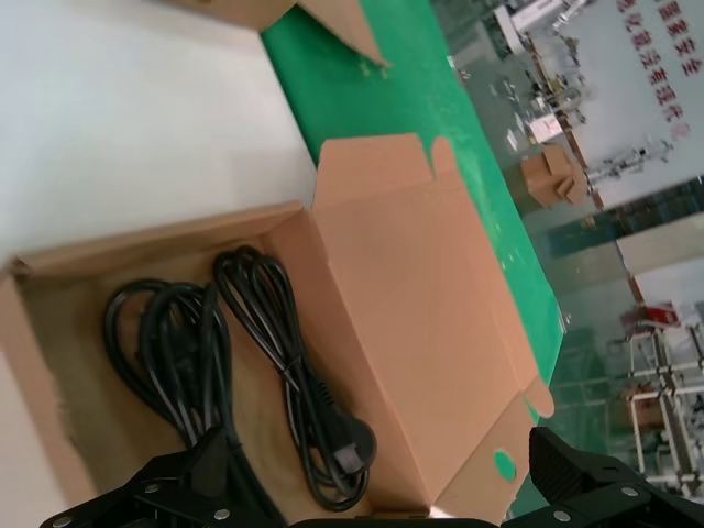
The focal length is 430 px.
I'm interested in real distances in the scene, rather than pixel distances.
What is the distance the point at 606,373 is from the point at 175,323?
449.4 cm

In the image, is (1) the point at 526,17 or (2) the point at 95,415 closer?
(2) the point at 95,415

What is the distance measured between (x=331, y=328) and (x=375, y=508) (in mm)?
148

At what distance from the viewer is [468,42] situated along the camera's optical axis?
4.139 m

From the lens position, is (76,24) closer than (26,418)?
No

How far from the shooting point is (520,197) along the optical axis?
3.584 meters

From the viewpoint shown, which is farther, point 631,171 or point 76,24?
point 631,171

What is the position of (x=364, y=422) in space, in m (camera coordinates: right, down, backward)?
(0.008, 0.111, -0.304)

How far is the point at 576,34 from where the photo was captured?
5.469m

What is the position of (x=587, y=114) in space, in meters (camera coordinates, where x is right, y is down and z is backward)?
(3.121, -2.014, -5.695)

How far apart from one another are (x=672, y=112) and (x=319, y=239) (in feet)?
21.480

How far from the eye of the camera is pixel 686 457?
324.6 cm

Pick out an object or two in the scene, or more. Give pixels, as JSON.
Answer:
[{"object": "cable bundles", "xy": [165, 330]}]

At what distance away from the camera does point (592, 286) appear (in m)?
4.525

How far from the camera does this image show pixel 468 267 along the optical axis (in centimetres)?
43.9

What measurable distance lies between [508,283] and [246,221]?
0.541 meters

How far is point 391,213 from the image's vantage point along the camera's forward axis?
37.6 centimetres

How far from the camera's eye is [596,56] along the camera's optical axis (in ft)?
17.868
